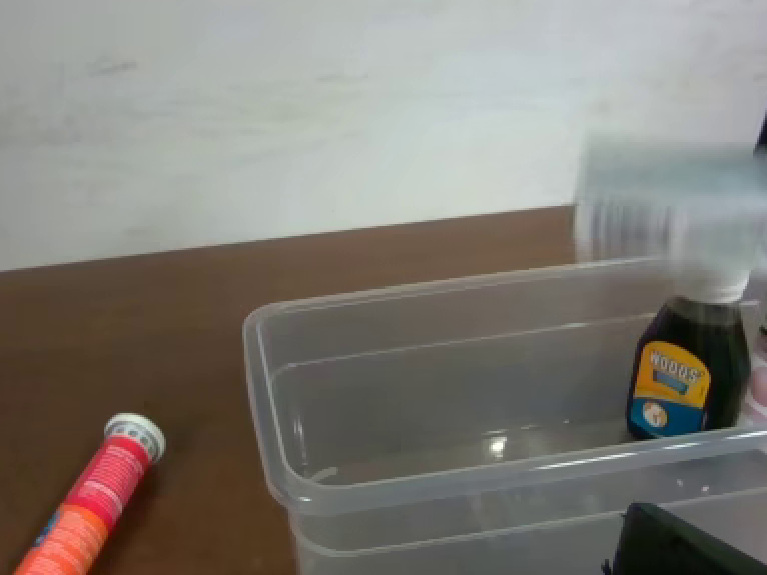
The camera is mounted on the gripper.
Moving the container at pixel column 457, row 499 over to the dark bottle requires a horizontal shift in the frame to the right.
toward the container at pixel column 457, row 499, the camera-relative depth direction for the dark bottle: closer
For the dark bottle versus the container at pixel column 457, row 499 in the camera frame, the vertical direction is up.
